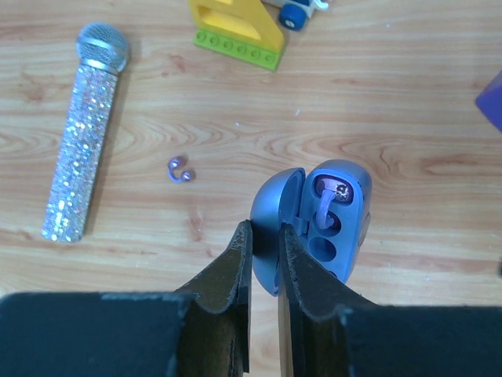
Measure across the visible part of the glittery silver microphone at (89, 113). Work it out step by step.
Physical size ≈ 23.1 cm
Edges: (66, 242), (106, 24)
Size in the image = √((106 − 66)² + (242 − 24)²) = 222 px
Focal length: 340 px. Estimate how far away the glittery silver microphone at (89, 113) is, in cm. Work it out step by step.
Depth = focal length × physical size ÷ size in the image = 340 × 23.1 ÷ 222 = 35.4 cm
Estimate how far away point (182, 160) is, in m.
0.369
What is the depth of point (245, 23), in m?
0.332
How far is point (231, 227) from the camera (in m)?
0.358
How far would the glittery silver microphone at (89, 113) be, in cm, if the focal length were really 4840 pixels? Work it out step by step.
Depth = focal length × physical size ÷ size in the image = 4840 × 23.1 ÷ 222 = 503.6 cm
